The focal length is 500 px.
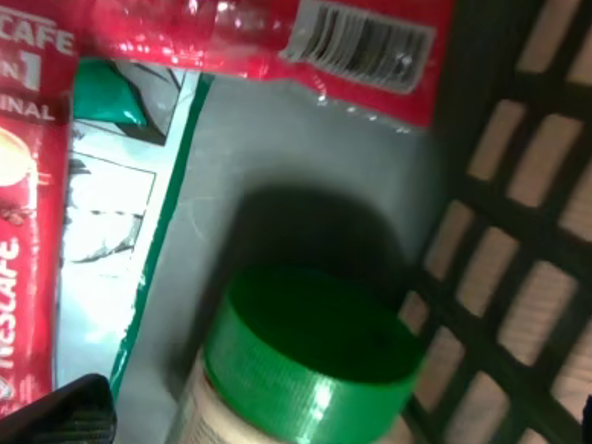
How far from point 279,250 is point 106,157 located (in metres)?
0.071

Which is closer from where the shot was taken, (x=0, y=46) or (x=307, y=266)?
(x=0, y=46)

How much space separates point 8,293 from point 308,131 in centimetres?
11.1

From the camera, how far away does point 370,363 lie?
0.511 ft

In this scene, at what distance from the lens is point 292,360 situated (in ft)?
0.474

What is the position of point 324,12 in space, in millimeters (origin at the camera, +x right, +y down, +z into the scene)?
(9, -61, 145)

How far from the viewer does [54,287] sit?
172 millimetres

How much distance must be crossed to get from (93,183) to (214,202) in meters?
0.040

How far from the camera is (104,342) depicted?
18.9cm

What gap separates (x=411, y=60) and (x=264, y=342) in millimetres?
99

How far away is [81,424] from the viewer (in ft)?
0.306

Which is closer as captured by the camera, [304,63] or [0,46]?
[0,46]

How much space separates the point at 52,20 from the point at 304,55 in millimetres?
67

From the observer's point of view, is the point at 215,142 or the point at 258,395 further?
the point at 215,142

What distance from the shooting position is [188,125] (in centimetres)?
16.8

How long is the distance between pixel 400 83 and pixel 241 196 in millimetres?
70

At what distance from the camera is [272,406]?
147 millimetres

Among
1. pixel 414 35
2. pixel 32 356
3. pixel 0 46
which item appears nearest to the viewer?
pixel 0 46

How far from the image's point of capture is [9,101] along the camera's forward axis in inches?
5.42

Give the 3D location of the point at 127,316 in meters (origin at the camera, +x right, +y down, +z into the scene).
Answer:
(-0.061, 0.035, 0.187)

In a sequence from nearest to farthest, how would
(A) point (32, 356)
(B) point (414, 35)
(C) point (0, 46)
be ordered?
1. (C) point (0, 46)
2. (B) point (414, 35)
3. (A) point (32, 356)

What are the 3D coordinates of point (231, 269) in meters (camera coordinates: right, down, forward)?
(-0.025, 0.018, 0.196)

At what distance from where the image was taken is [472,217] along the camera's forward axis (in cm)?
18.2
